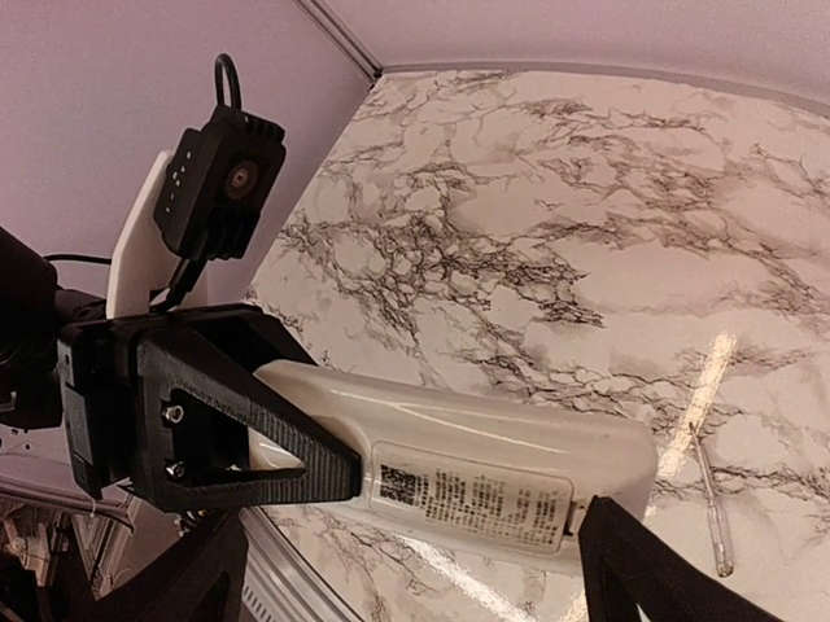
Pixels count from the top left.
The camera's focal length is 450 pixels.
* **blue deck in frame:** No.
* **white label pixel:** [472, 490]
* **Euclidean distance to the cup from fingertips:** No cup in this image.
